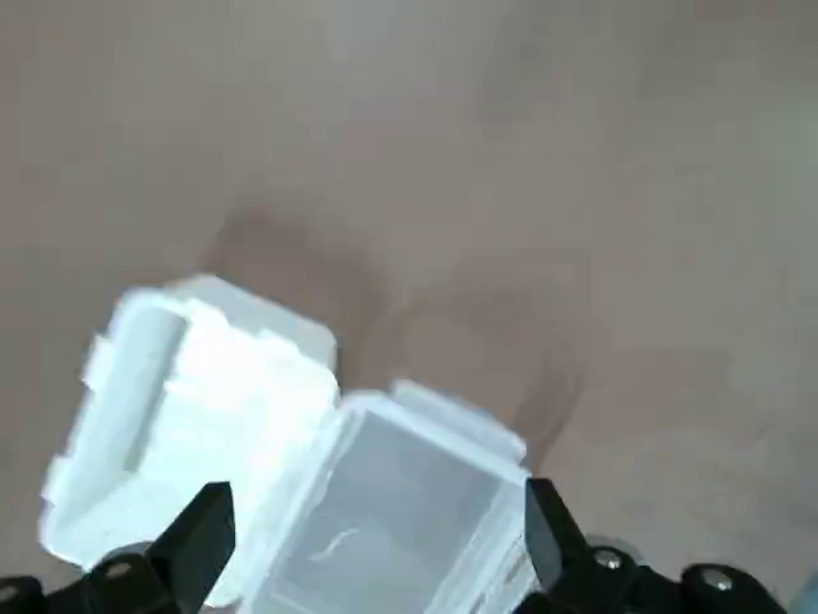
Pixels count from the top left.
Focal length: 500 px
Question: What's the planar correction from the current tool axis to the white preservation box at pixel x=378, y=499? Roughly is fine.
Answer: 24 millimetres to the left, 168 millimetres down

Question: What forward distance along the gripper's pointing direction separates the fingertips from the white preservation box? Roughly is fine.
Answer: 310 millimetres

